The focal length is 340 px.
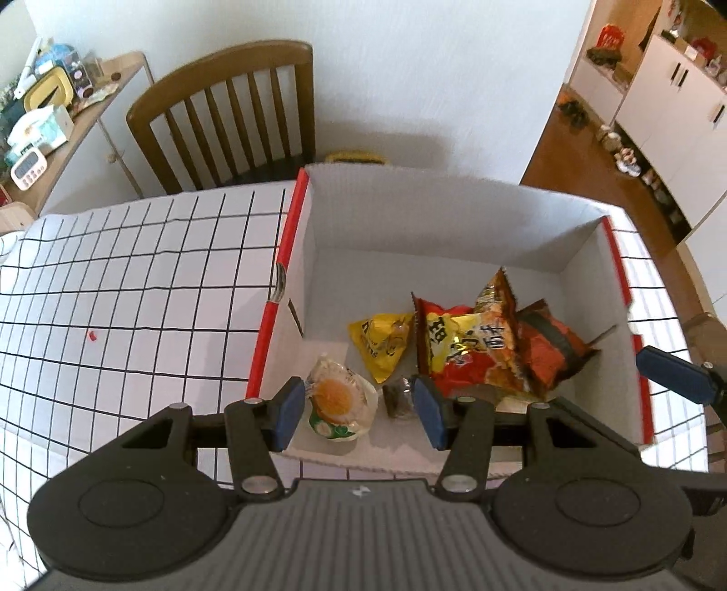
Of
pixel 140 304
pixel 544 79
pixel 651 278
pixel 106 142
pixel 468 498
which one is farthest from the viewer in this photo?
pixel 544 79

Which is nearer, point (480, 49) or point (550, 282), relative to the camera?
point (550, 282)

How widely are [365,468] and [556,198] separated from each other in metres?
0.28

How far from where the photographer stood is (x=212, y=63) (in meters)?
0.56

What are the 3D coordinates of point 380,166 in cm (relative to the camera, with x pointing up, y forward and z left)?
(10.8, 25.5, -1.6)

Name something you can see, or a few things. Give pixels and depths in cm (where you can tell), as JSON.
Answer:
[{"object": "small digital clock", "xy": [27, 165]}, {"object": "white cloth", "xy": [136, 291], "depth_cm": 32.7}]

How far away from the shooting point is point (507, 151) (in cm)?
111.7

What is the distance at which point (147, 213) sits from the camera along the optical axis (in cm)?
37.6

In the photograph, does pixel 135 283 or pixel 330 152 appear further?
pixel 330 152

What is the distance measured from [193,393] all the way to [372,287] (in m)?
0.20

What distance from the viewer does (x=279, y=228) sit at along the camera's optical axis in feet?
1.20

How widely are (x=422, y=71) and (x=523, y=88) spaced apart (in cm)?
35.0

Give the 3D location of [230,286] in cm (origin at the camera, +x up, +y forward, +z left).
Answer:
(1.6, 33.1, 13.3)

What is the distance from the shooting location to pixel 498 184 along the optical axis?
25.4 centimetres

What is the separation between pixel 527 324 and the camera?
271 millimetres

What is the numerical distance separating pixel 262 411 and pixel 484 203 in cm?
25.5

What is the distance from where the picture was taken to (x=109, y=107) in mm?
533

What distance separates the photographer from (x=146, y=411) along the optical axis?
26.9 centimetres
